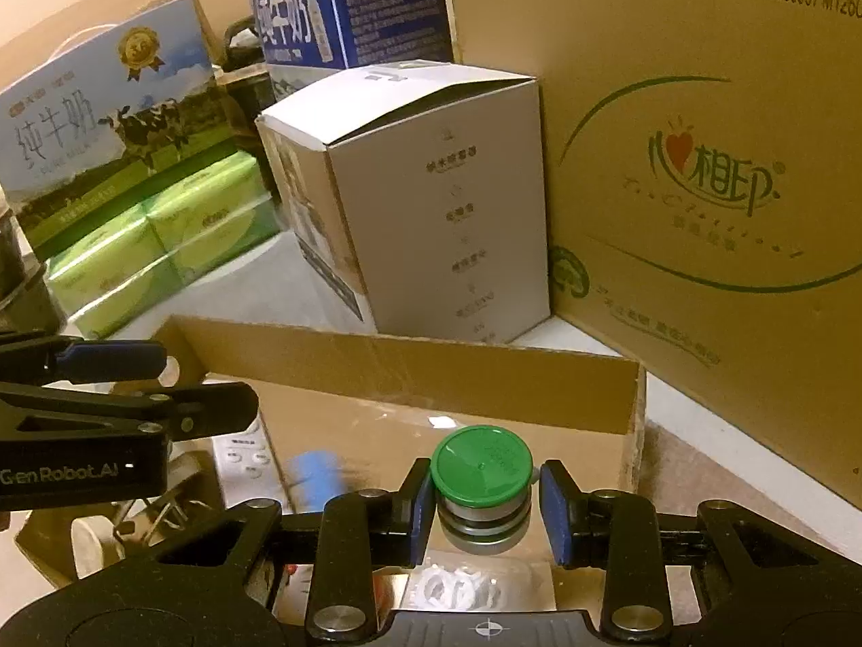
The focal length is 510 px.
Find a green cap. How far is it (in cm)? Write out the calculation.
Position in the image: (483, 467)
Edge pixels: (431, 466), (532, 466)
Span in pixels = 532 - 431 = 101 px
Real span: about 2.7 cm
Depth = focal length * real span / span in pixels = 510 * 2.7 / 101 = 13.6 cm
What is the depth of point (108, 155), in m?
0.401
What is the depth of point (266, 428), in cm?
33.0
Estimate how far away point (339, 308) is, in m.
0.337
